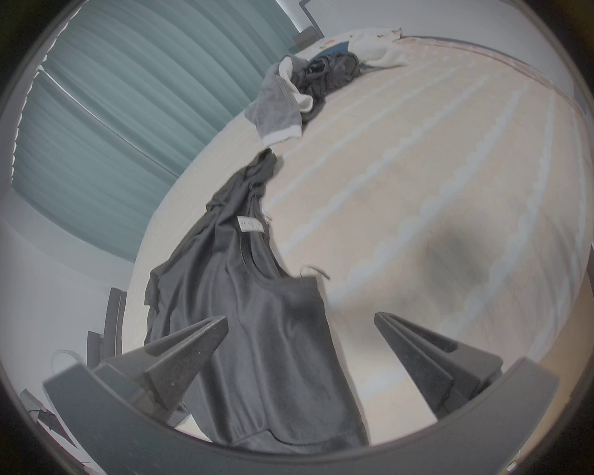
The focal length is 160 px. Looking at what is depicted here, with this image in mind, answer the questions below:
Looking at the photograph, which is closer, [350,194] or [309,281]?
[309,281]

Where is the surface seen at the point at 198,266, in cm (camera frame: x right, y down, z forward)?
(-17.1, 5.0, 25.2)

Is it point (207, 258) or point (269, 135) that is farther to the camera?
point (269, 135)

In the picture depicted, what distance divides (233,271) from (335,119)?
29.8 centimetres

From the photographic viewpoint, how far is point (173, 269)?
0.320 meters

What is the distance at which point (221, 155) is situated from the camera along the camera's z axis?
51.9 cm

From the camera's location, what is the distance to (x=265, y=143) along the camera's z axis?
0.328 metres

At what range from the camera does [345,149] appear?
0.642ft

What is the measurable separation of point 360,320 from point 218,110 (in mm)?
1648

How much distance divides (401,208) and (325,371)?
0.486ft

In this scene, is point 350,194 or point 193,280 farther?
point 193,280

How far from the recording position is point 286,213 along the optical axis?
20.1cm

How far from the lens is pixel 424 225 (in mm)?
111

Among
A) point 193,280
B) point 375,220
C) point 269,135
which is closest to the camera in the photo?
point 375,220

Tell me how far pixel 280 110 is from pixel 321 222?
0.263 meters

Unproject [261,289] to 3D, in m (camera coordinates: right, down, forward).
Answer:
(-0.036, 0.054, 0.161)

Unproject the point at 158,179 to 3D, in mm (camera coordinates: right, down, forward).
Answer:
(-1363, -579, 1230)

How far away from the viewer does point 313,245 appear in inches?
6.31

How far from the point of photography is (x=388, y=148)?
6.29 inches

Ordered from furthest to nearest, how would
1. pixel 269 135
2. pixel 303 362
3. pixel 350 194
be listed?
pixel 269 135
pixel 350 194
pixel 303 362

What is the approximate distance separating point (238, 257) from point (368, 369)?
0.180 m

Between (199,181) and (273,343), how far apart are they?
60.8 centimetres

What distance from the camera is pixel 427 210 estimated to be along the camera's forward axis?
0.113m
